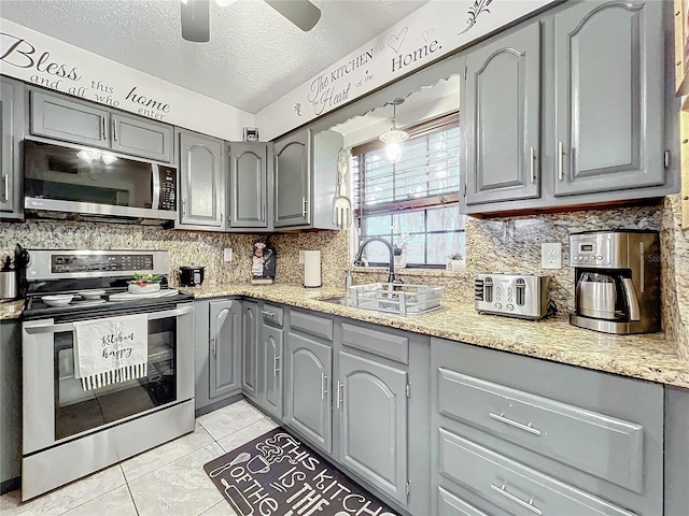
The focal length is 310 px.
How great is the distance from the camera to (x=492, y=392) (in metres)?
1.07

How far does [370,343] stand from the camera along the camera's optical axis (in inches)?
58.3

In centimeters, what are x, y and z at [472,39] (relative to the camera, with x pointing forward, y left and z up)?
(144, -60, 103)

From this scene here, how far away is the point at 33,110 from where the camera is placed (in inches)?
72.0

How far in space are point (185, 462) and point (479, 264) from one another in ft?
6.63

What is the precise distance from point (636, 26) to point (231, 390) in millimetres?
2946

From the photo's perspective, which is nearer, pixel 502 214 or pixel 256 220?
pixel 502 214

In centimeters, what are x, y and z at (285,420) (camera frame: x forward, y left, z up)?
(203, 39, -107)

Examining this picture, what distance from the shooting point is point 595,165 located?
3.68 feet

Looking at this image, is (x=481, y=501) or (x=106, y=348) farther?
(x=106, y=348)

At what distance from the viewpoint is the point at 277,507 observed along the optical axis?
1464 mm

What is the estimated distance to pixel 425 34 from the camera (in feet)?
5.32

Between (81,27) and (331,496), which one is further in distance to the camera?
(81,27)

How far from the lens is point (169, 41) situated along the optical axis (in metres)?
1.97

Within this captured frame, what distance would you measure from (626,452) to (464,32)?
173 centimetres

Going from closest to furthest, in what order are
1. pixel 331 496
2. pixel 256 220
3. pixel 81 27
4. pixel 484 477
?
pixel 484 477
pixel 331 496
pixel 81 27
pixel 256 220

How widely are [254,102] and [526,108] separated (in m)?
2.30

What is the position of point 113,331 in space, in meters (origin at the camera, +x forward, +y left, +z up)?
(1.72, 1.29, -0.41)

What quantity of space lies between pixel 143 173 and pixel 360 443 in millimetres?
2229

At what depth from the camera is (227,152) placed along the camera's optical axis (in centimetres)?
272

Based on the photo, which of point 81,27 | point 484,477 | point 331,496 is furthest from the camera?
point 81,27

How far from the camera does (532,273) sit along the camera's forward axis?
4.72 ft

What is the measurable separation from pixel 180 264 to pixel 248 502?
1.92 meters
